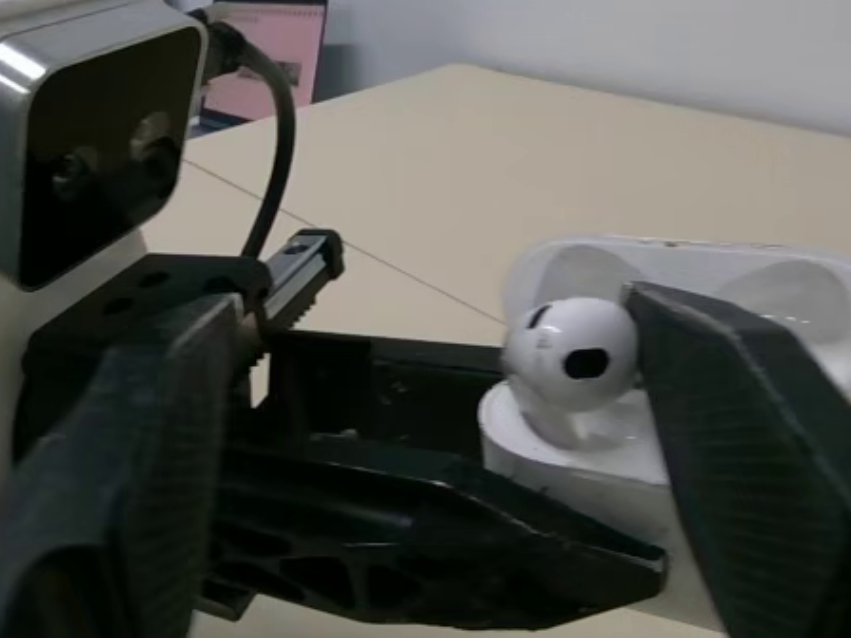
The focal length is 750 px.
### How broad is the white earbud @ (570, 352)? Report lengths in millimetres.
about 19mm

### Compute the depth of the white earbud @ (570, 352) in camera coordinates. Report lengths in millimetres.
about 97mm

